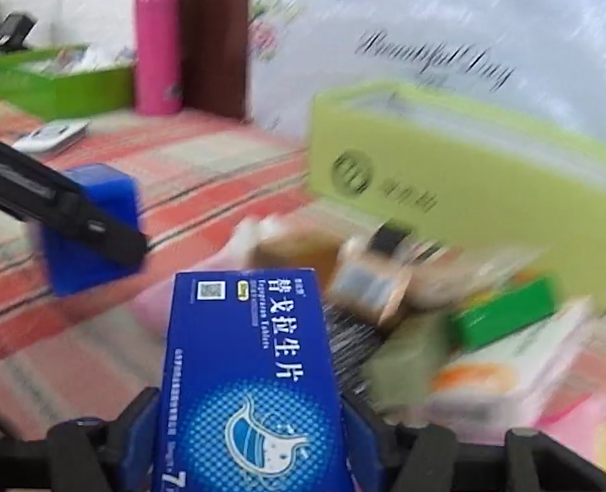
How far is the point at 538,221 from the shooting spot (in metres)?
0.328

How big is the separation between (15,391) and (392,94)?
45.9 cm

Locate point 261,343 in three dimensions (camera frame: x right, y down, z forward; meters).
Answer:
(-0.010, 0.024, 0.120)

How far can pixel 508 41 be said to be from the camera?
43.9 cm

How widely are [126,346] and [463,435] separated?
17.8 cm

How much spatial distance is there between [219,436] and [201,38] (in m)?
0.673

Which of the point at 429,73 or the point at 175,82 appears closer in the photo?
the point at 429,73

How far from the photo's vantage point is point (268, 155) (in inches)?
21.21

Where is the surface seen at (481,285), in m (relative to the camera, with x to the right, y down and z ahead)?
(0.096, 0.020, 0.257)

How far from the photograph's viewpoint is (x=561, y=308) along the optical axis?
9.80 inches

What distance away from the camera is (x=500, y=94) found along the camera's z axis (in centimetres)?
46.3

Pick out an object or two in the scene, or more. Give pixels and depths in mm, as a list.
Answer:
- flat blue medicine box (253, 402): 106 mm
- green tray (62, 84): 601 mm

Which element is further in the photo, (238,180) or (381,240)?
(238,180)

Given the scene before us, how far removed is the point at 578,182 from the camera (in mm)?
299

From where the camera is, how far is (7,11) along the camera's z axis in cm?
99.8

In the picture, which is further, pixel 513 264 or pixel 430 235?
pixel 430 235

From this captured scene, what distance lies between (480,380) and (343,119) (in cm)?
25.5

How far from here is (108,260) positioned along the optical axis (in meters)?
0.219
